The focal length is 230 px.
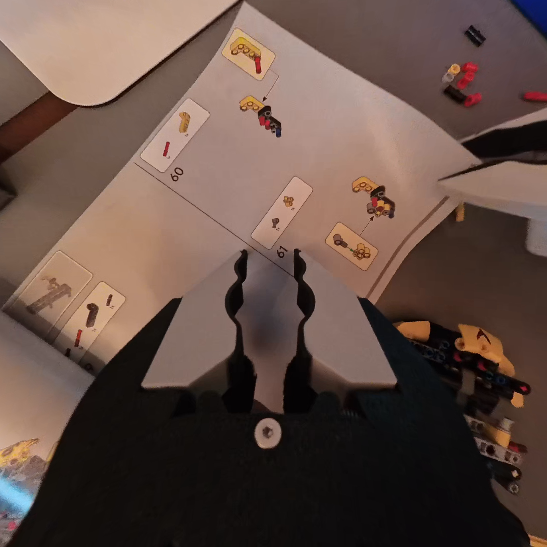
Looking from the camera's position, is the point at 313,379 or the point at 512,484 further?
the point at 512,484

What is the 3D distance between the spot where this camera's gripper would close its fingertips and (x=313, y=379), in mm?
94

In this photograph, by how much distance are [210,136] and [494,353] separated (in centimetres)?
22.4

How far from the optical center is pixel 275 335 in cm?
15.2

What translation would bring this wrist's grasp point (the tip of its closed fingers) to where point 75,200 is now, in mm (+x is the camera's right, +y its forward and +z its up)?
(-130, -2, 34)

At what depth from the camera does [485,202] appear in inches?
4.35

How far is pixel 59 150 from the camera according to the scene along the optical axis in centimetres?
15.3

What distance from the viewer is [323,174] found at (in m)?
0.164

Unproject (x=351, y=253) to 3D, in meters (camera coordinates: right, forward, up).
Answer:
(0.055, 0.161, 0.014)

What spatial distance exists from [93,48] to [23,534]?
9.62 inches

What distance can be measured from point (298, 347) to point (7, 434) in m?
0.139

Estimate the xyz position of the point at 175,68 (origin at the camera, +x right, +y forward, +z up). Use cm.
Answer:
(-7.0, 16.3, 14.6)

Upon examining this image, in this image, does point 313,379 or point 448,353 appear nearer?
point 313,379

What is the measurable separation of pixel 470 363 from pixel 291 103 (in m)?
0.208

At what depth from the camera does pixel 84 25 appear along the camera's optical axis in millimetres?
157

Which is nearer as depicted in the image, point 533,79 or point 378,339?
point 378,339

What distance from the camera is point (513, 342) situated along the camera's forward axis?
167mm

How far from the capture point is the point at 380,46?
17.7cm

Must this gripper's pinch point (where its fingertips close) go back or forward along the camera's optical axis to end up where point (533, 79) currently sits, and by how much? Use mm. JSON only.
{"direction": "forward", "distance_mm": 32}

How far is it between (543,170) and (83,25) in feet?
0.917

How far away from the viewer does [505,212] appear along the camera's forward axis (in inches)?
6.86

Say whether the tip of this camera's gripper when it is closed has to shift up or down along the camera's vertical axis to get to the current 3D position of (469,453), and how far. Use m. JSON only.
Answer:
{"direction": "down", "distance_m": 0.054}

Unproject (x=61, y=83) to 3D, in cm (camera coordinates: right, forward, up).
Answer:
(-14.1, 15.3, 12.7)

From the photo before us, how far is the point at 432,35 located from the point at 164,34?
0.669ft

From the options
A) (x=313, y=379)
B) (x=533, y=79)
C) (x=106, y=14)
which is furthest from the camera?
(x=533, y=79)

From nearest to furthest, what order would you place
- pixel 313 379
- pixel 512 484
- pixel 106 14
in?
pixel 313 379 → pixel 512 484 → pixel 106 14

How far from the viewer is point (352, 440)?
0.049 meters
